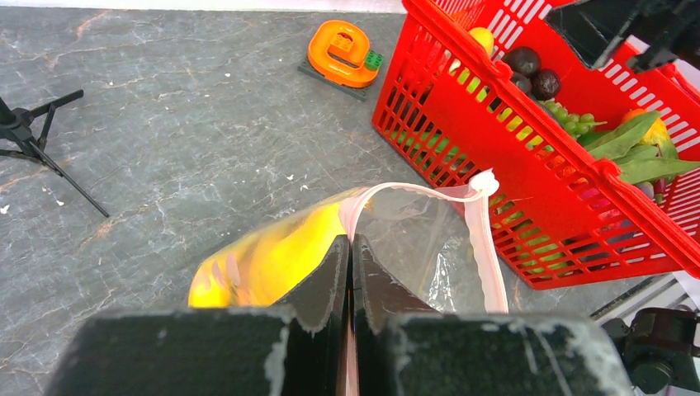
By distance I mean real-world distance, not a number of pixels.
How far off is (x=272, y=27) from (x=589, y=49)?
515 millimetres

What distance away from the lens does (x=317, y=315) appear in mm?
73

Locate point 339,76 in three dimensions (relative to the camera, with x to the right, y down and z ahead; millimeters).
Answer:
(-27, -208, 602)

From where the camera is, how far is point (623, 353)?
45.2cm

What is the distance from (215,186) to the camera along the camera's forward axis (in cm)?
46.8

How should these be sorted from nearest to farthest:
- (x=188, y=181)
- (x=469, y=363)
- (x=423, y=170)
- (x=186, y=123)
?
(x=469, y=363), (x=188, y=181), (x=186, y=123), (x=423, y=170)

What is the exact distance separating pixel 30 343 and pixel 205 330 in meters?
0.44

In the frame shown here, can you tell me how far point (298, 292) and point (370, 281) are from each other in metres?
0.02

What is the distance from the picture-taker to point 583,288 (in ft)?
1.93

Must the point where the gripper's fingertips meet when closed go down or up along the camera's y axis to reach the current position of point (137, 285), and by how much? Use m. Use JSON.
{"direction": "down", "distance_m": 0.075}

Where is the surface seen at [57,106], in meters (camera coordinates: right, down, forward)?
(-0.357, -0.111, 0.423)

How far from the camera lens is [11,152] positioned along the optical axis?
1.296ft

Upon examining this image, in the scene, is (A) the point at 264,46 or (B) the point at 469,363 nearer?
(B) the point at 469,363

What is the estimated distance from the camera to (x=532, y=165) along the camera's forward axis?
16.24 inches

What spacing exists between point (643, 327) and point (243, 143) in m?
0.58

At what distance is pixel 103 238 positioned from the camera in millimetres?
398

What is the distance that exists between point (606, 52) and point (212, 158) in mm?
453

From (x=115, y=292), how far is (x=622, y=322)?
2.360ft

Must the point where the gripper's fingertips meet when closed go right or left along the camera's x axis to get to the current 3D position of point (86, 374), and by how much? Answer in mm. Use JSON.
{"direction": "left", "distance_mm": 21}

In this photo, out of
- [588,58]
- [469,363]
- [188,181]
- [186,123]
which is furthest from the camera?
[186,123]

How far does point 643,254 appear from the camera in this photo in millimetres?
381

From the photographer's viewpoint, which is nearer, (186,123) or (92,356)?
(92,356)

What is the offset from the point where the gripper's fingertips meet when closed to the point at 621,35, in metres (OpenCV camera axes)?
(0.217, -0.151, 0.136)

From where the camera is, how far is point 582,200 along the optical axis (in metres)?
0.39

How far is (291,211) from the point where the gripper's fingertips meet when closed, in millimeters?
347

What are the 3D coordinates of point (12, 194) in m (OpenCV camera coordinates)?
(-0.377, -0.005, 0.389)

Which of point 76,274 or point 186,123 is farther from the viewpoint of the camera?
point 186,123
